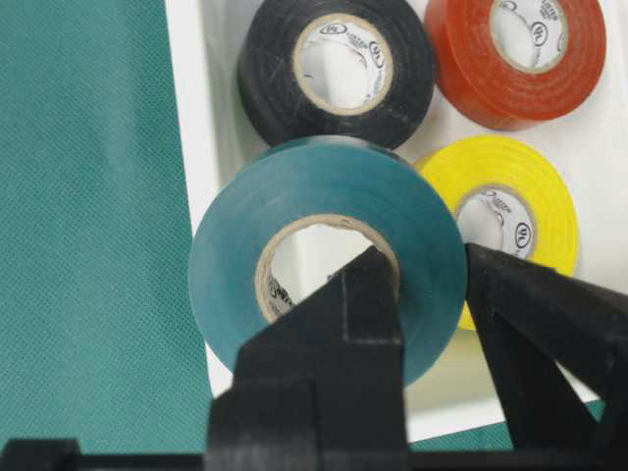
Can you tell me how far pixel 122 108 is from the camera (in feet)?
0.756

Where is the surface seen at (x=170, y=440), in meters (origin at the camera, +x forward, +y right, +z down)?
(0.227, -0.050, 0.069)

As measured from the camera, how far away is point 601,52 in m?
0.262

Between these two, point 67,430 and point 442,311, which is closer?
point 442,311

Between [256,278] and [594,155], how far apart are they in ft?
0.628

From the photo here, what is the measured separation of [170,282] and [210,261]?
80mm

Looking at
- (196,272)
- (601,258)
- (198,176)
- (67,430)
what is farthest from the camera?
(601,258)

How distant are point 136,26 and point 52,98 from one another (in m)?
0.041

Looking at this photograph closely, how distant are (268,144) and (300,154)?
9.0 centimetres

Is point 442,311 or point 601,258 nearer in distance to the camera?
point 442,311

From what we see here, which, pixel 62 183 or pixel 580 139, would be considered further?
pixel 580 139

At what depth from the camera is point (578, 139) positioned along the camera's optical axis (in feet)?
0.913

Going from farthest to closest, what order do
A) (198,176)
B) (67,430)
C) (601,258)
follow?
(601,258) → (67,430) → (198,176)

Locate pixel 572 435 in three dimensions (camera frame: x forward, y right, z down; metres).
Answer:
(0.130, 0.054, 0.039)

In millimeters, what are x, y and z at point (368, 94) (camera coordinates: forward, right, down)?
(244, 22, -57)

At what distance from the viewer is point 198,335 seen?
0.761 ft

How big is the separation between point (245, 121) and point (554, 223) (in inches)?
4.97

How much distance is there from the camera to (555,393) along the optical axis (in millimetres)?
136

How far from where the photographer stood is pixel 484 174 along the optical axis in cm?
24.3

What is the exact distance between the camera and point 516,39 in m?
0.266

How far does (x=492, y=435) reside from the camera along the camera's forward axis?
0.260 m

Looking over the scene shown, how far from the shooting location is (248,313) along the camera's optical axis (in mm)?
157

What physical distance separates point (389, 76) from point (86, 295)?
0.134m
